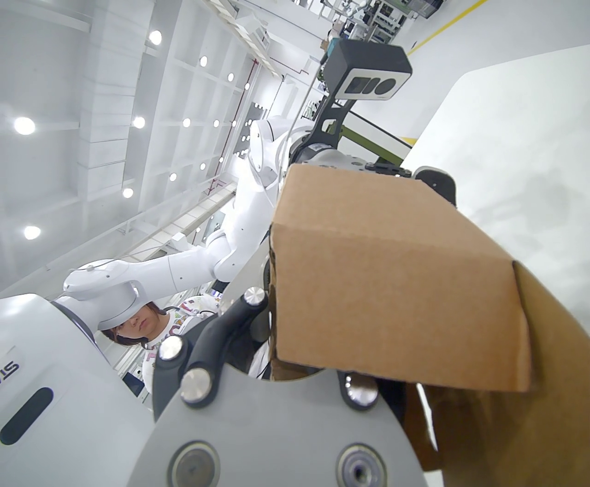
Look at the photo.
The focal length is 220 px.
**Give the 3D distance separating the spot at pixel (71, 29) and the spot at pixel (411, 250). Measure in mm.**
4263 mm.

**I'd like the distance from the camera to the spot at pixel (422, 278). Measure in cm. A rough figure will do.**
6 cm.

